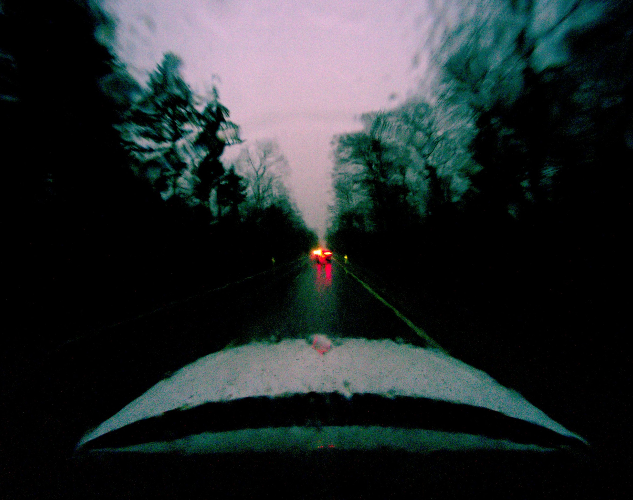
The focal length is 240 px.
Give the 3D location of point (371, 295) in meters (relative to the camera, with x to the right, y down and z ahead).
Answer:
(1.73, 1.58, 8.17)

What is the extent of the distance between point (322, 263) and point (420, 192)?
569 inches

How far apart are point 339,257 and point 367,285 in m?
17.1

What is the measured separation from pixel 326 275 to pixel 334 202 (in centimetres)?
1187

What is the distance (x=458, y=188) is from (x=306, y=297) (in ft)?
41.3

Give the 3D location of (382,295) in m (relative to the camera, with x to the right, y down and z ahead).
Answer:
(2.07, 1.56, 8.00)

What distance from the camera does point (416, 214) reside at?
75.4 feet

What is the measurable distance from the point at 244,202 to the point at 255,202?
10.8m

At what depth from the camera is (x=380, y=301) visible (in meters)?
7.36

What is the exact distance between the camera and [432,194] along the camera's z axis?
19.7 metres

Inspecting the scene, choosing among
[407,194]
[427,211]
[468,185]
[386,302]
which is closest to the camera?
[386,302]

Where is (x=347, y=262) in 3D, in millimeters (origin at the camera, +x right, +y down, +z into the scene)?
(3062, 1579, 26967)

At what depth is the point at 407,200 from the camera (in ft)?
77.8

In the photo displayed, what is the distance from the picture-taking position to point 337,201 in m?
35.3

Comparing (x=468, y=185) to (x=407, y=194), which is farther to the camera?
(x=407, y=194)

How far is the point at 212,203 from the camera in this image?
24.6 metres

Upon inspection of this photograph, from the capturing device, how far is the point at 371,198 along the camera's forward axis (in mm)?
35288

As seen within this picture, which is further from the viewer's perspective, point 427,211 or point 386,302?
point 427,211

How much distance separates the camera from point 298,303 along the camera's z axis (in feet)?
23.0

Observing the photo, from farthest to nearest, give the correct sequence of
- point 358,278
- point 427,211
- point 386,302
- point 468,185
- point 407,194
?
point 407,194 → point 427,211 → point 468,185 → point 358,278 → point 386,302

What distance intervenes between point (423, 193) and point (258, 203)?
102ft

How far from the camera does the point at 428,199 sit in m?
20.1

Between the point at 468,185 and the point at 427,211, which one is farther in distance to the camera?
the point at 427,211
